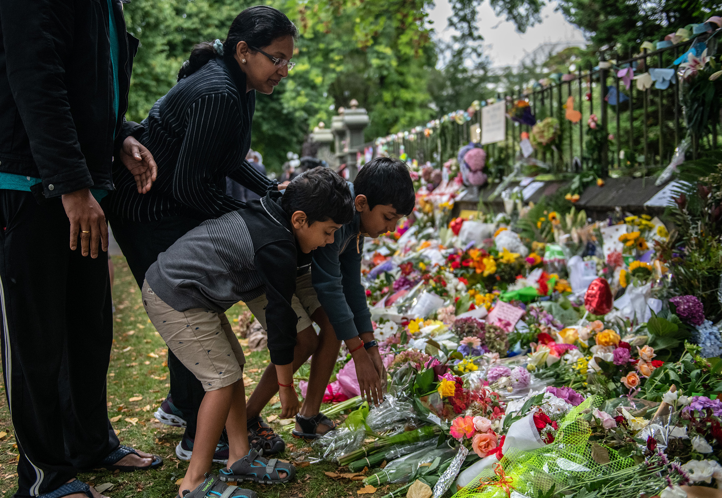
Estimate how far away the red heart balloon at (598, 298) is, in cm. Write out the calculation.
Opposite edges: (599, 277), (599, 315)
Actual span ≈ 19.3 cm
Apparent span = 315 - 277 = 38 px
Focal length ≈ 510 px
Depth = focal length · actual span / apparent span = 510 · 19.3 / 38 = 259.0 cm
